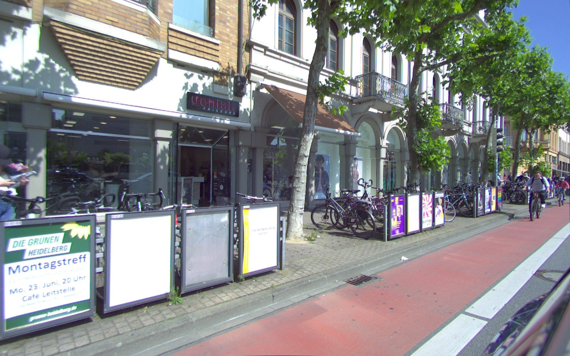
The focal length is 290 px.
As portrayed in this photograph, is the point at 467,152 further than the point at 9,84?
Yes

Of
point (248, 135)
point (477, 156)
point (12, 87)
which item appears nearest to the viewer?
point (12, 87)

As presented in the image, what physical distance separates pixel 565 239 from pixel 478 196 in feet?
10.5

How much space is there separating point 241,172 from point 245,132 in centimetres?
119

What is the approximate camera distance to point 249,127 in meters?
9.38

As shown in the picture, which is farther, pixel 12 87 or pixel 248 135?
pixel 248 135

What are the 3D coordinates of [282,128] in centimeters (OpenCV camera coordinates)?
(5, -177, 1192)

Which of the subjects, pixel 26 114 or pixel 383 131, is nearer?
pixel 26 114

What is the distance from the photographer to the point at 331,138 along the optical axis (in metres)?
13.5

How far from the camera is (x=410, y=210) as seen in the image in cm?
695

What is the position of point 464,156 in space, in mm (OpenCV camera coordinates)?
(14156, -1338, 22728)

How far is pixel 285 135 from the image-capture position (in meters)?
10.5

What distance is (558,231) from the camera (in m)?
8.16

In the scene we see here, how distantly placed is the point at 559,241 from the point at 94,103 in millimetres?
10924

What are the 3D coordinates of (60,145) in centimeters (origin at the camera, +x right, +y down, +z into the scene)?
(-1154, -146, 1538)

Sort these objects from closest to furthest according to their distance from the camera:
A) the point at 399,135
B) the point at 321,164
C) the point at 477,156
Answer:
the point at 321,164 < the point at 399,135 < the point at 477,156

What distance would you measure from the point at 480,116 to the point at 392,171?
12.6 m

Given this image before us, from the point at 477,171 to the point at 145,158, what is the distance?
25.5 m

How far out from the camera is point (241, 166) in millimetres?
9151

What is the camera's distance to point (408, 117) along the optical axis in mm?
10338

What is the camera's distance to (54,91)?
612 centimetres

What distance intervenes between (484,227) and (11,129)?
1255 cm

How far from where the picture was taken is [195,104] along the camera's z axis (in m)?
8.13
